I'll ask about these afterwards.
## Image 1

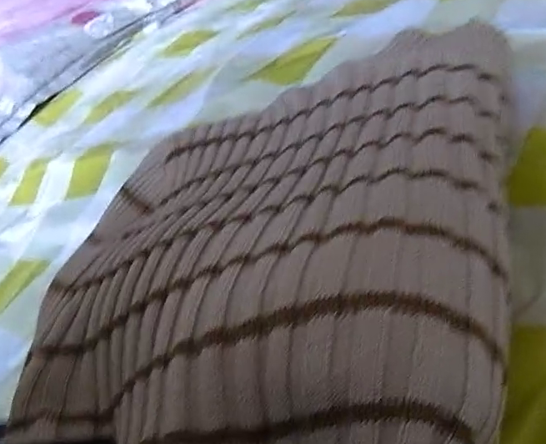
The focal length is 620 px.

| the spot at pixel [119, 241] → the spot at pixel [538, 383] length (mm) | 170 |
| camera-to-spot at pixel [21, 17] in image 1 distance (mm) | 804 |
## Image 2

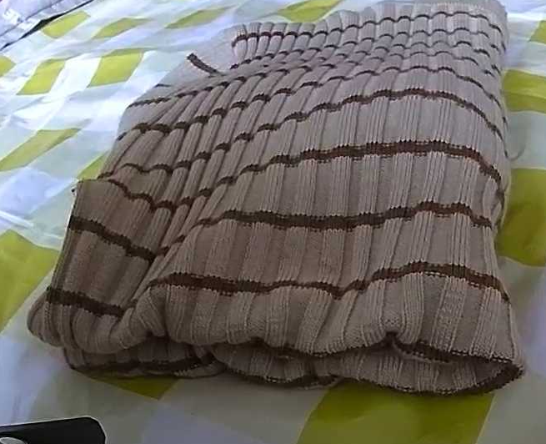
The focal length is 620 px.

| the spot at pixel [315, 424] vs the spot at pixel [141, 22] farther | spot at pixel [141, 22] |
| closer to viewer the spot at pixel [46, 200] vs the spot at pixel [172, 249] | spot at pixel [172, 249] |
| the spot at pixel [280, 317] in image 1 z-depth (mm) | 158 |
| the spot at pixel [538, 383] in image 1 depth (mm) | 167 |
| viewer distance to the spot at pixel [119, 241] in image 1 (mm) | 252 |
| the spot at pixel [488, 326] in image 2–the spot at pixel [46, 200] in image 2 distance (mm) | 280 |
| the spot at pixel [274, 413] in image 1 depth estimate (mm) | 143 |
